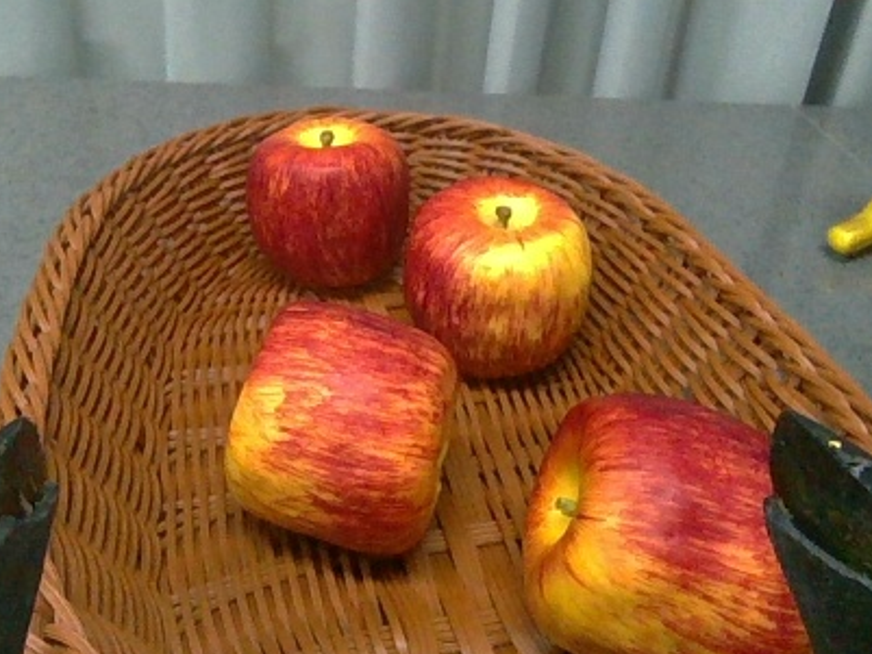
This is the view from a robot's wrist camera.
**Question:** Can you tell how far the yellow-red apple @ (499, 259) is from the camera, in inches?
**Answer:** Roughly 11.7 in from the viewpoint.

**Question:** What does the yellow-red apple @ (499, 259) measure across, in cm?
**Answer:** I'd estimate 6.6 cm.

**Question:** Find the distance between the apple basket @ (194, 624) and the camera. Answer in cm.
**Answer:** I'd say 23.6 cm.

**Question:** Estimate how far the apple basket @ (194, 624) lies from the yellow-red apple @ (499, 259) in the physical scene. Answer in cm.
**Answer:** 15.1 cm or so.

